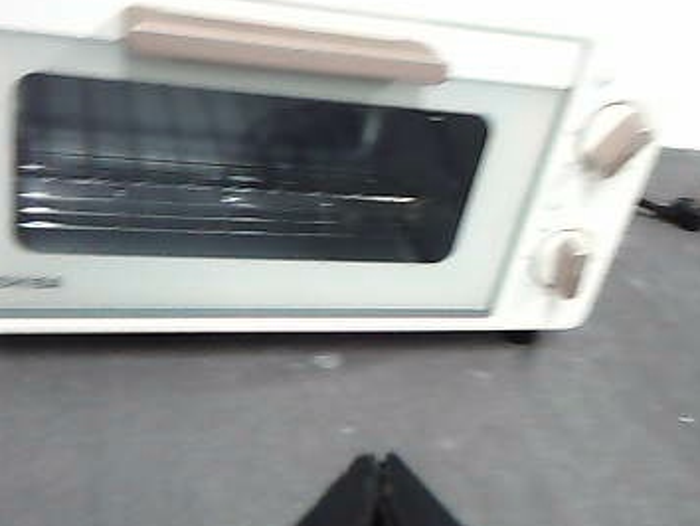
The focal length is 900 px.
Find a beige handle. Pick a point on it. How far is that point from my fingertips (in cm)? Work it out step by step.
Where the fingertips would meet: pixel (384, 518), depth ≈ 12.3 cm
Beige handle: pixel (157, 34), depth ≈ 34.2 cm
Forward = object depth − fingertip depth = 34.2 − 12.3 = 21.9 cm
Right of the fingertips ≈ -8.4 cm
Down from the fingertips ≈ -13.2 cm
Distance = √(forward² + right² + down²) = √(21.9² + (-8.4)² + (-13.2)²) = 26.9 cm
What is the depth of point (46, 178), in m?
0.396
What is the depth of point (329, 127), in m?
0.425
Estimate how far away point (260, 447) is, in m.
0.442
